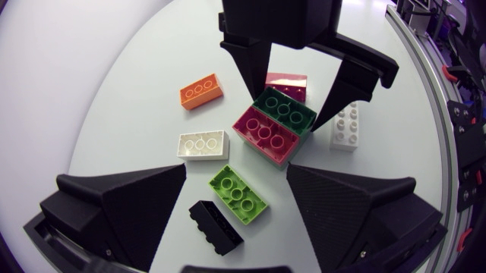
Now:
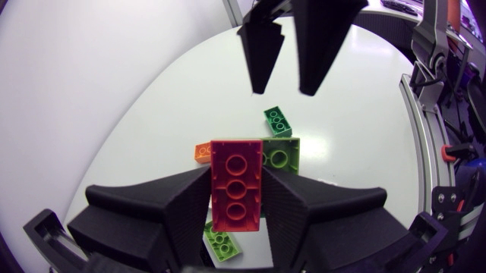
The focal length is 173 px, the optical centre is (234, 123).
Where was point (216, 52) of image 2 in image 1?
[186, 6]
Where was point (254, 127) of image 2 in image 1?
hidden
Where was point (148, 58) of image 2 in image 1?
[114, 28]
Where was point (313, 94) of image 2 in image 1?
moved
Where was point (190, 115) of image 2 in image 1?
[168, 66]
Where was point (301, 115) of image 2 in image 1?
hidden
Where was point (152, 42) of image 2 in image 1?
[116, 11]
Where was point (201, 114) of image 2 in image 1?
[180, 61]
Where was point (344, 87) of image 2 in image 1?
hidden
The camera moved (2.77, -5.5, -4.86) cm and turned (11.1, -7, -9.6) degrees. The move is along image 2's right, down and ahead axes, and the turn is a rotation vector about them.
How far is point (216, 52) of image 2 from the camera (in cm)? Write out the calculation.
In image 1: (186, 6)
Lens distortion: too large to triangulate
Depth by eye ≈ 64.1 cm
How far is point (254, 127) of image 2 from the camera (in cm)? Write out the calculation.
In image 1: hidden, so can't triangulate
Depth by eye ≈ 33.6 cm
